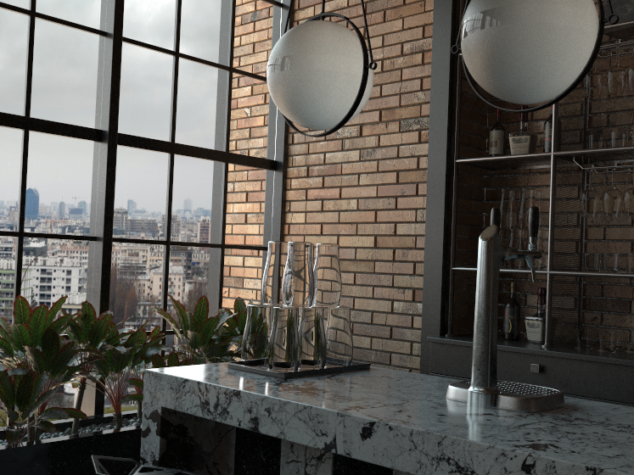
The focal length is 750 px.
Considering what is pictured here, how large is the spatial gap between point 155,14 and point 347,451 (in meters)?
3.17

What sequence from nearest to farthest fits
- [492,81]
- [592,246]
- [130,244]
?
[492,81] → [592,246] → [130,244]

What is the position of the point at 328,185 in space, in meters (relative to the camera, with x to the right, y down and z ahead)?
(0.07, -0.32, 4.56)

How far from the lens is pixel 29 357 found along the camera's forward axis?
10.9 feet

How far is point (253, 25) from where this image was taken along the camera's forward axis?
4.74m

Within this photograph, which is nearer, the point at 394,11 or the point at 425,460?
the point at 425,460

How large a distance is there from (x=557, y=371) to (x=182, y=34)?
275 centimetres

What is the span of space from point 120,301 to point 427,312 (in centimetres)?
164

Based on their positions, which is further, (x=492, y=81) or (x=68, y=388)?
(x=68, y=388)

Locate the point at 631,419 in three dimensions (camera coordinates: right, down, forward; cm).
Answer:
(77, 45, 181)

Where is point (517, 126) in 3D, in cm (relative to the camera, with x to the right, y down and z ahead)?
(111, -61, 412)

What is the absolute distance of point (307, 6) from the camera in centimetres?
478

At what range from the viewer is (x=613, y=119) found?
375 centimetres

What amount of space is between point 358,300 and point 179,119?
57.5 inches

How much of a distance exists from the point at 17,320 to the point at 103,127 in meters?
1.14

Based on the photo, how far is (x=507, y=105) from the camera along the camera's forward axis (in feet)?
13.7

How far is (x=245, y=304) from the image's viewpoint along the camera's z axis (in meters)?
4.32

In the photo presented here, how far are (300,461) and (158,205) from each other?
2.39 metres

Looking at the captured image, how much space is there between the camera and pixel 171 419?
2.32 meters

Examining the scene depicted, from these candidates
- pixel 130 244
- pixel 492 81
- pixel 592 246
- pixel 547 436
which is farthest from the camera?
pixel 130 244

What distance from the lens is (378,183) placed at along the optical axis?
428cm

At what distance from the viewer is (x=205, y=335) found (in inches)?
152

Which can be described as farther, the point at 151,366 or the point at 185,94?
the point at 185,94
